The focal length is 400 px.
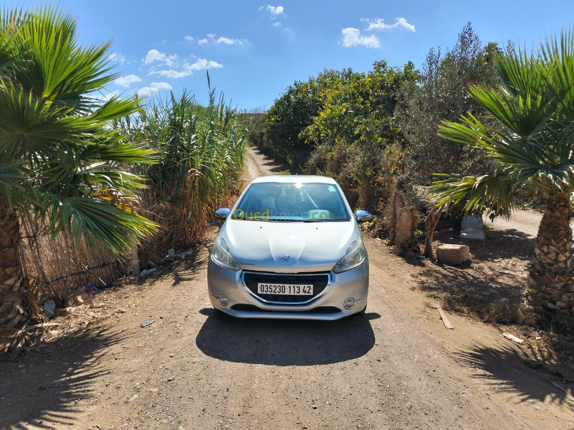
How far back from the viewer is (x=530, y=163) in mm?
4062

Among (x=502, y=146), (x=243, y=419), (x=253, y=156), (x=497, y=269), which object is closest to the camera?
(x=243, y=419)

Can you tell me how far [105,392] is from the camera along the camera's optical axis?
326 centimetres

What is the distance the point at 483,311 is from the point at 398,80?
779 cm

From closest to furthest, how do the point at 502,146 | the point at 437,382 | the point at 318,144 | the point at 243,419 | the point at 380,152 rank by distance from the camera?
1. the point at 243,419
2. the point at 437,382
3. the point at 502,146
4. the point at 380,152
5. the point at 318,144

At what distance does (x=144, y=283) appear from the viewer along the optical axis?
21.1ft

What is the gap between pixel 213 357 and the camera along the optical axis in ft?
12.4

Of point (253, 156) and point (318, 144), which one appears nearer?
point (318, 144)

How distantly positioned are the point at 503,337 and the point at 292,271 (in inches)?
104

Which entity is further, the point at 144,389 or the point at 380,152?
the point at 380,152

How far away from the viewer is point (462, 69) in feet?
22.9

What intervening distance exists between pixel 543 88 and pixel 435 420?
3483 millimetres

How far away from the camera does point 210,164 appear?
814 centimetres

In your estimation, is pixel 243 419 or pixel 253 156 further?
pixel 253 156

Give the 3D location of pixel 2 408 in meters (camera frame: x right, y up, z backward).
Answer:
(-2.20, -1.50, -3.06)

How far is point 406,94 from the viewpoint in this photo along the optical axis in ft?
27.5

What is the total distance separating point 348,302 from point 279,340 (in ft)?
2.66

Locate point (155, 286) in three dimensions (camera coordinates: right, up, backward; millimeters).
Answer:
(-2067, -1122, -6238)

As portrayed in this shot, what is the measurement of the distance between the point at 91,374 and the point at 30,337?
108 cm

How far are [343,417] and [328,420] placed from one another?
120 mm

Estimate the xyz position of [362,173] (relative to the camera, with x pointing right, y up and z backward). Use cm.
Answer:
(221, 123, -1166)

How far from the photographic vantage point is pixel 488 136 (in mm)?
4840

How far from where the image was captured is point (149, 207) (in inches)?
280
